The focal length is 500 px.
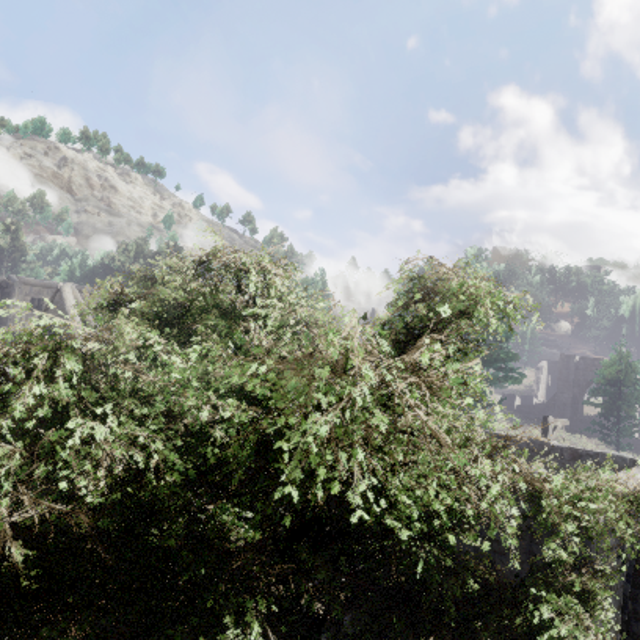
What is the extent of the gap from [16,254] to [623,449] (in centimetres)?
7135

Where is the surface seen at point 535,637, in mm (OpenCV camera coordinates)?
(2191, 3176, 4972)

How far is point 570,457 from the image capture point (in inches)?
562

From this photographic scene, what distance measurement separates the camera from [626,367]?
28520 mm

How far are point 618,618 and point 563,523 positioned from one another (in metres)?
7.64

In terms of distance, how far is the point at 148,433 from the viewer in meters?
5.15

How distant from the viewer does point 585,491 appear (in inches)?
208

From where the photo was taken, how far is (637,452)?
36.0 m

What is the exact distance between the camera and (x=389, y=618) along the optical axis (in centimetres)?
571

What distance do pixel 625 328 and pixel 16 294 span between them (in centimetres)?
7237

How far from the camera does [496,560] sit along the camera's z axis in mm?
9996

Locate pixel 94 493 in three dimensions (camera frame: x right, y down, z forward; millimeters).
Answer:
(-1752, 1370, 4322)

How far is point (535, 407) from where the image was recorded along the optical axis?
42236 mm

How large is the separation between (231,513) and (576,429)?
141 feet

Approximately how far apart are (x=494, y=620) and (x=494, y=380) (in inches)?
860

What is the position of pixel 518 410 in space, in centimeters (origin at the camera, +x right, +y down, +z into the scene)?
(1782, 797, 4319)

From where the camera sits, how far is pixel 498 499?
16.0 feet

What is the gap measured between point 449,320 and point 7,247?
77.5m
